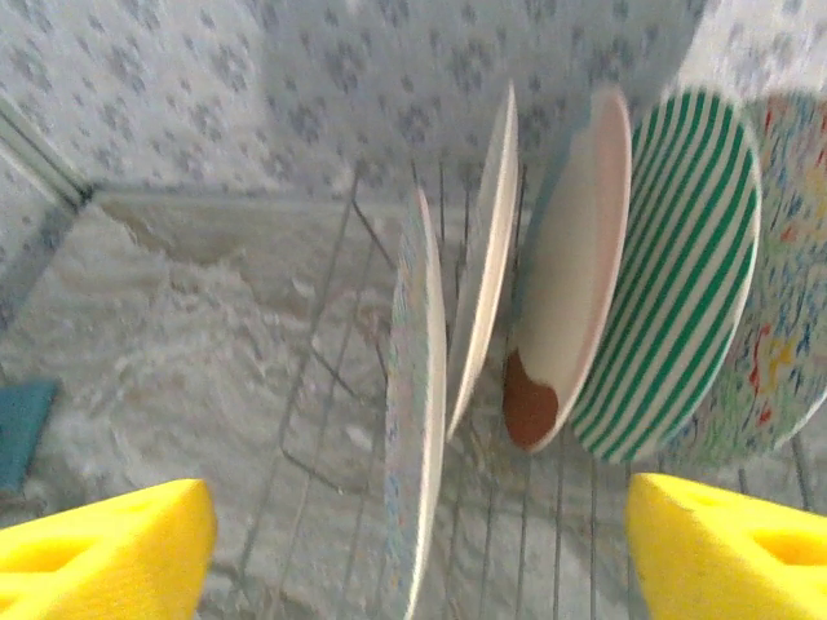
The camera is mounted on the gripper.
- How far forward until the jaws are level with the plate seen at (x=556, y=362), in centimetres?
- Roughly 19.9 cm.
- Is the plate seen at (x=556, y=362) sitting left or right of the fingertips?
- Right.
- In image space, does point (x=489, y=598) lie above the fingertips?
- No.
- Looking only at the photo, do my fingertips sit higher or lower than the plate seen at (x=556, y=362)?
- Lower.
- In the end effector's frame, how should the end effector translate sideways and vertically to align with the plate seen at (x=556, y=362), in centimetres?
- Right by 8.7 cm; down by 9.0 cm.
